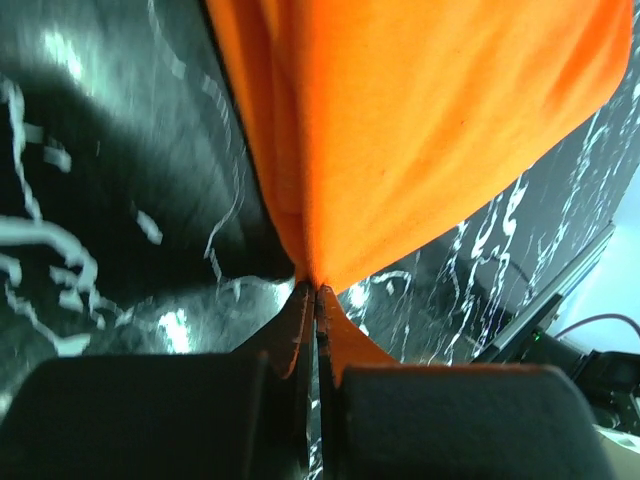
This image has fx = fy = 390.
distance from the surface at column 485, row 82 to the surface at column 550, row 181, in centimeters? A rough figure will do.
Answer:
Just about 19cm.
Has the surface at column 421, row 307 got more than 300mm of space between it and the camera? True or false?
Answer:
False
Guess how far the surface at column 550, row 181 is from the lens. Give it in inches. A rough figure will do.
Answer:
13in.
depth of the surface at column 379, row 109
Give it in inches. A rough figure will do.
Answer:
Its depth is about 5in.
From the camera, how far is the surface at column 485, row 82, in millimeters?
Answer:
It's 171mm away.
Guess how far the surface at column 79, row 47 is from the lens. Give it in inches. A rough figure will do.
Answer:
3in from the camera.
